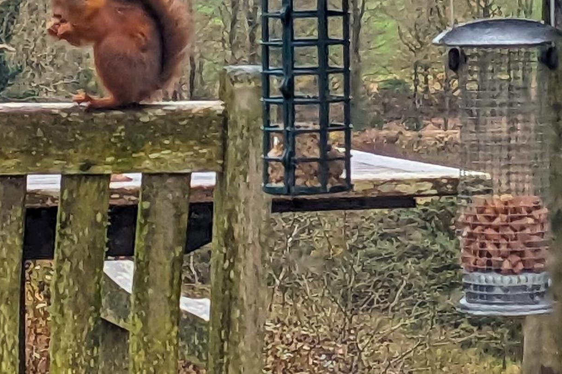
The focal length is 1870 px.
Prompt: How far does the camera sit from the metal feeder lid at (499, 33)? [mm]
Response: 1593 mm.

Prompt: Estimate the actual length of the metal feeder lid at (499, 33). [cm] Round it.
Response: 11 cm.

